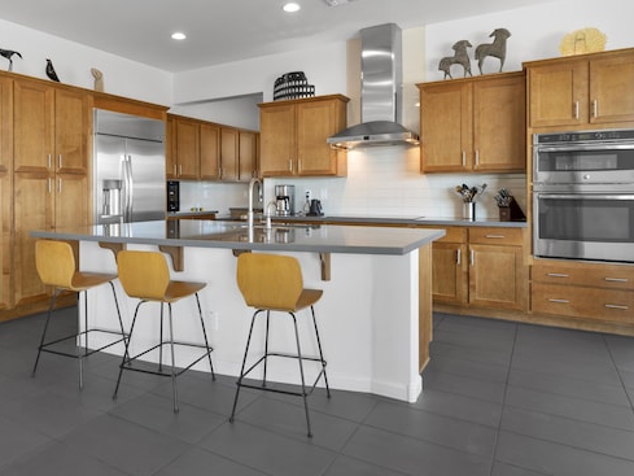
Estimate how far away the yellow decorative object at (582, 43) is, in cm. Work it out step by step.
Edges: (559, 45), (606, 38)
True span ≈ 41.9 cm
Span in the image = √((606 - 559)² + (45 - 38)²) = 48 px
Focal length ≈ 460 px
Depth = focal length · true span / span in the image = 460 · 41.9 / 48 = 401.5 cm
